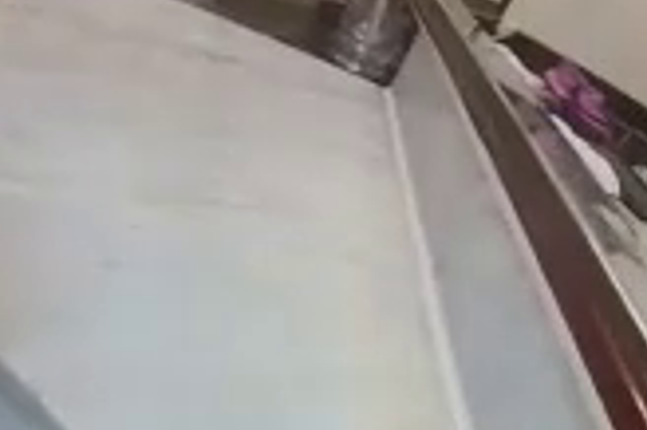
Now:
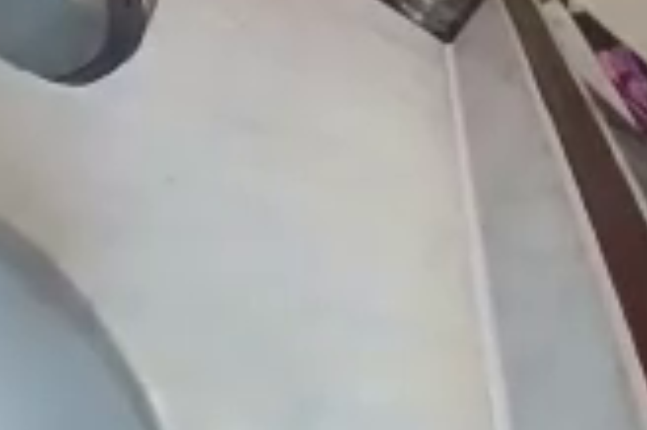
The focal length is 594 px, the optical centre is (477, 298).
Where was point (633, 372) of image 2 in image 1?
[582, 382]
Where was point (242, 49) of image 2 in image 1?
[174, 125]
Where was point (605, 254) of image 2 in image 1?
[545, 270]
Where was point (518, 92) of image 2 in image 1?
[452, 124]
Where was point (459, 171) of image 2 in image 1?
[407, 210]
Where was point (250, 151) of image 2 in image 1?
[188, 224]
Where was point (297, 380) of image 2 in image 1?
out of view
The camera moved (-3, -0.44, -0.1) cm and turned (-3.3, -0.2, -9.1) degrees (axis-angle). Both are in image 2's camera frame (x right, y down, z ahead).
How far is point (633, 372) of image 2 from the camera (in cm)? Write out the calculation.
Match in image 1: (582, 382)
Lens distortion: small
With the camera's turn undone = (582, 382) rotated by (3.3, 0.2, 9.1) degrees = (572, 363)
Shift in x = 572 - 633 = -61 px
Pixels from centre = 572 - 477 = 95 px
Depth = (focal length * move right - pixels from centre * move ahead) / shift = (594 * (-3) - 95 * (-0.1)) / (-61) = (-1782 - (-9.5)) / (-61) = -1772.5 / (-61) = 29.1 cm
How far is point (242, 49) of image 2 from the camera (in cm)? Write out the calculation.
Match in image 1: (174, 125)
Lens distortion: too large to triangulate
Depth ≈ 43.0 cm
